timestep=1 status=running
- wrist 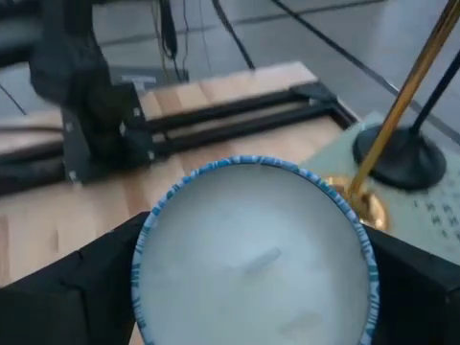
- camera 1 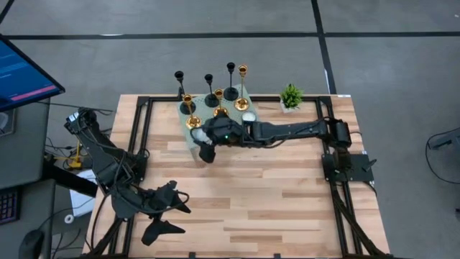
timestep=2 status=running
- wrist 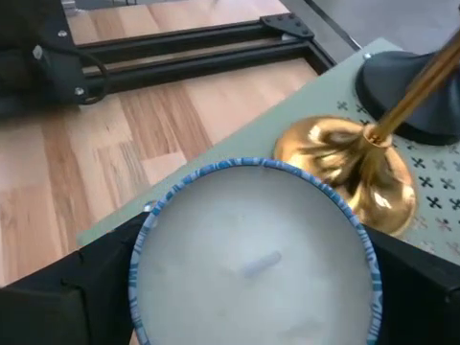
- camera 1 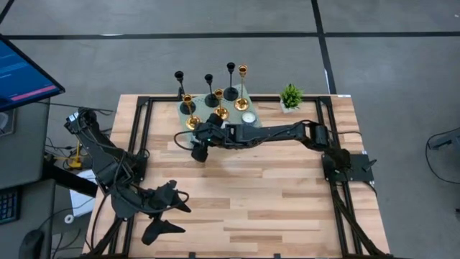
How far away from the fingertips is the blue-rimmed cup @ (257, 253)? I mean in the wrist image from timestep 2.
approximately 2.9 centimetres

